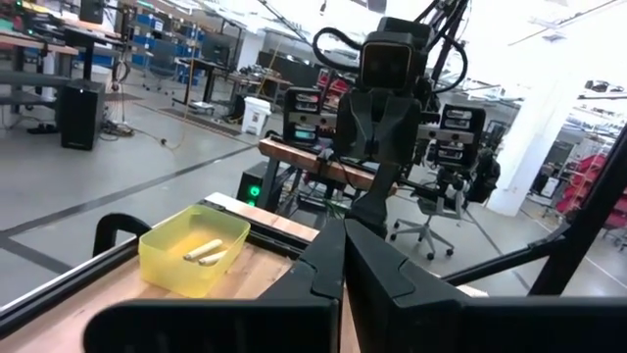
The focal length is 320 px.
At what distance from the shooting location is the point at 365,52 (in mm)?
291

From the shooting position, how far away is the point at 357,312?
3.34 inches

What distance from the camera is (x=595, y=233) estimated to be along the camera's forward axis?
55.0 cm

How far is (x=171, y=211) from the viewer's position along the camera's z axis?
2.482 metres

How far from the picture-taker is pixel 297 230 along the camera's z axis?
2.597 ft

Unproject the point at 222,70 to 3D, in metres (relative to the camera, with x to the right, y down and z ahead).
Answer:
(-1.569, -1.846, 5.361)

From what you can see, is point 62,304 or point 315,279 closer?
point 315,279

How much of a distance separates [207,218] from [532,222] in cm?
593.0

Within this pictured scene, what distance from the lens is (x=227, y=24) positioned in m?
5.311

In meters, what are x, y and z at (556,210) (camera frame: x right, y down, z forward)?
(4.056, 0.524, 5.273)

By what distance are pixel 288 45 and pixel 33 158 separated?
3.857 m

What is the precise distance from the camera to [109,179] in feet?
8.762

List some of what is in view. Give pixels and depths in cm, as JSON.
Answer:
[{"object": "yellow translucent bin", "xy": [191, 252], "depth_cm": 58.5}]

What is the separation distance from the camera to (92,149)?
3.150 metres

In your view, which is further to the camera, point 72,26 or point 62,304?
point 72,26

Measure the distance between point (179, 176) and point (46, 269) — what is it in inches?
63.98

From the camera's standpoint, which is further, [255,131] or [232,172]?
[255,131]

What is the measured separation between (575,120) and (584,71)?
988 millimetres
